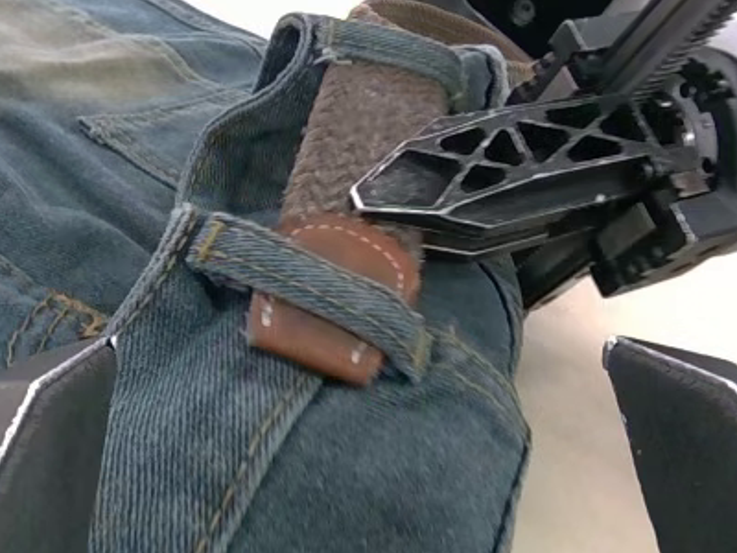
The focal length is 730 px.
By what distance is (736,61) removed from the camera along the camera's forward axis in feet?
0.64

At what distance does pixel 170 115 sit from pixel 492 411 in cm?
20.3

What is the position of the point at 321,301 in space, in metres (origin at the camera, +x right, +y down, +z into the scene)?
(-0.010, 0.005, 0.149)

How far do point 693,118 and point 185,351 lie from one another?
138mm

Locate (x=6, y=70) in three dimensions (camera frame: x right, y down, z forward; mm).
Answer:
(-138, -78, 268)

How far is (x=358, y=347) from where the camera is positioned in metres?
0.15

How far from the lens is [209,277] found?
0.15m

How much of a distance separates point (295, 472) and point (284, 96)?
4.25 inches

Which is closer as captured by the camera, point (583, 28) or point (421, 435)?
point (421, 435)

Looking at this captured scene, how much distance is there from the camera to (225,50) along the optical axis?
0.38 m

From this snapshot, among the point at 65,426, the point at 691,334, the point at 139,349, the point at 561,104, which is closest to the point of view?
the point at 65,426

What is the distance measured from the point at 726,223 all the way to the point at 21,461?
0.17 m

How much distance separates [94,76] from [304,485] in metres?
0.23

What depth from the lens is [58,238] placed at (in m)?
0.20

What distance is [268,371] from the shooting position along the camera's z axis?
0.479ft

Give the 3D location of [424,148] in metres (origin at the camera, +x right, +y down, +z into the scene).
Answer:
(0.013, -0.029, 0.169)

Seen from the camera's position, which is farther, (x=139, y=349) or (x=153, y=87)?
(x=153, y=87)

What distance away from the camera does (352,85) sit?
19.2 centimetres

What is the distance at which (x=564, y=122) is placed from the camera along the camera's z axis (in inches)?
7.37

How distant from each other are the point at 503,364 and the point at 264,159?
8.8 centimetres

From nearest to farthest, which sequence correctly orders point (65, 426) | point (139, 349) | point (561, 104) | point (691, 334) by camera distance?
point (65, 426)
point (139, 349)
point (561, 104)
point (691, 334)

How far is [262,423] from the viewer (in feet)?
0.45
